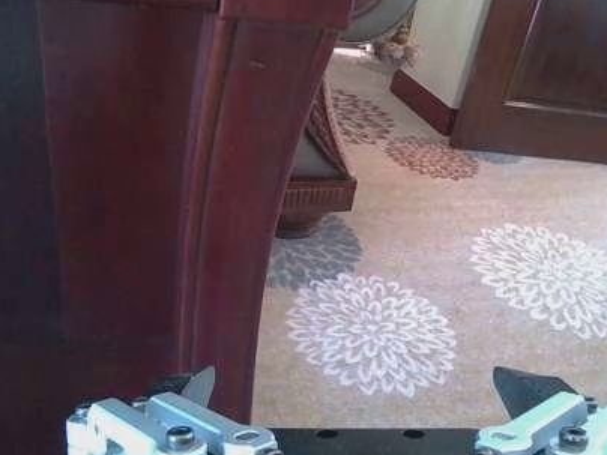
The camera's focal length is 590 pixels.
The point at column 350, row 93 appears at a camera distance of 89.1 inches.
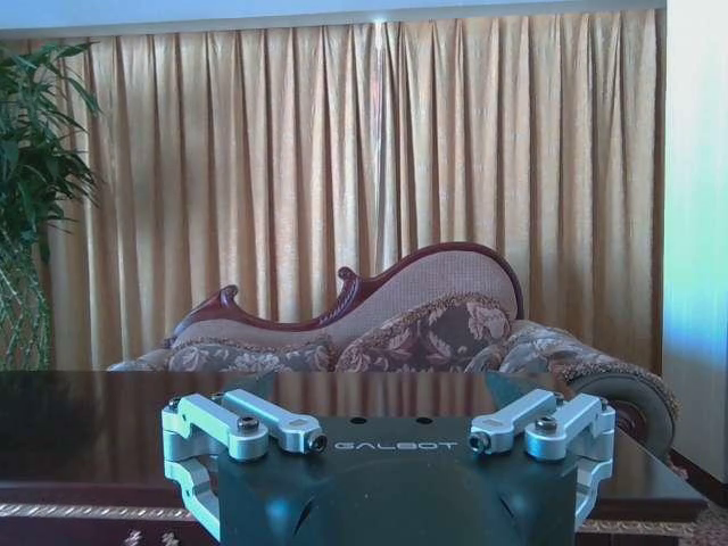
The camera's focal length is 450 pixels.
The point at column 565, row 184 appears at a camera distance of 101.4 inches.
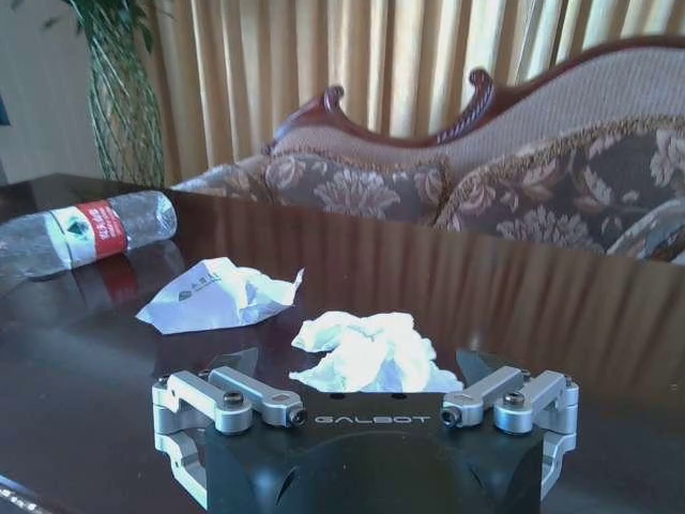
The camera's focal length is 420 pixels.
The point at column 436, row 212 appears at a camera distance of 58.8 inches.
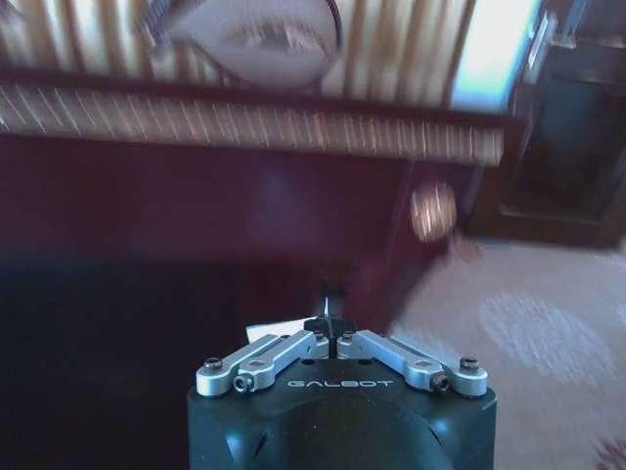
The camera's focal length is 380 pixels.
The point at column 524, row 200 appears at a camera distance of 70.6 inches.
